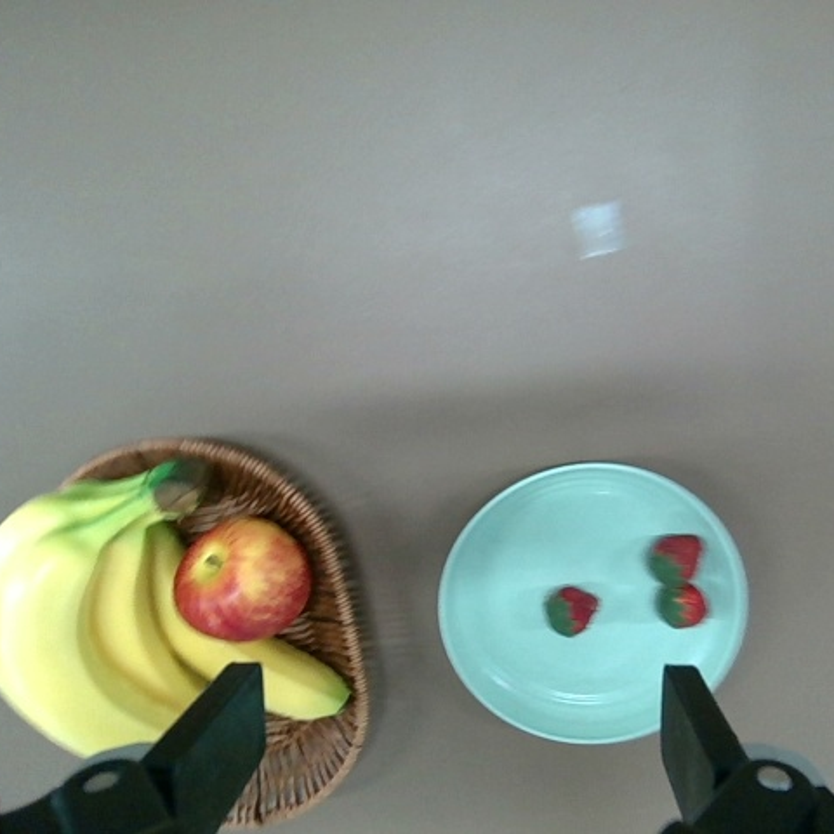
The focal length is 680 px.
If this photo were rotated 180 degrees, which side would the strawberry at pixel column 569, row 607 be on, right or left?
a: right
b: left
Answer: b
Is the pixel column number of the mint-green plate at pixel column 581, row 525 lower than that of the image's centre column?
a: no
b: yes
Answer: a
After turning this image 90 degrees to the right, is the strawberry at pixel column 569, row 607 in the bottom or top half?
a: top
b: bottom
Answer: b
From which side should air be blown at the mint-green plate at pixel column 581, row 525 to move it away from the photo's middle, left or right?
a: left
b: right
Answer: a
